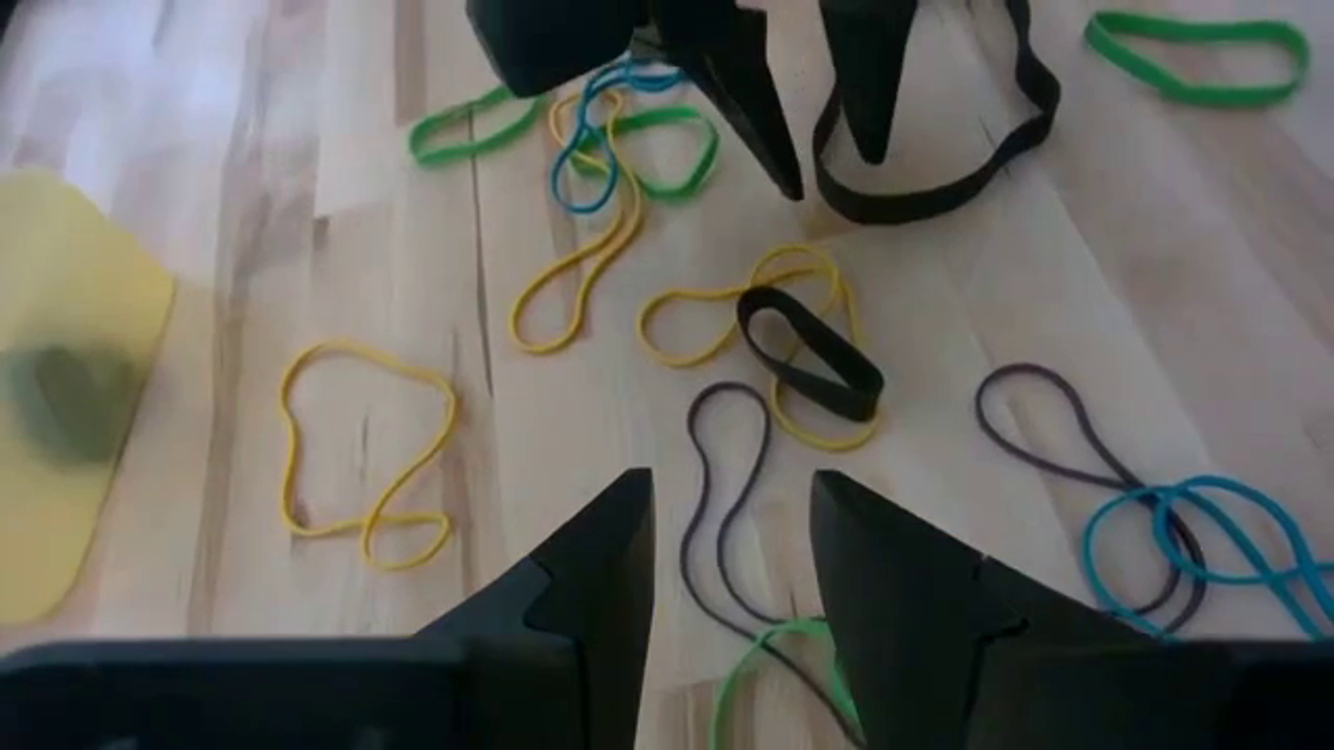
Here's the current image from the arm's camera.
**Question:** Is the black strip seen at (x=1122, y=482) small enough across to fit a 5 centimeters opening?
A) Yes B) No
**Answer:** A) Yes

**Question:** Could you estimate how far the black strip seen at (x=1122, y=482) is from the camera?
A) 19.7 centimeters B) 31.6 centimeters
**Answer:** A) 19.7 centimeters

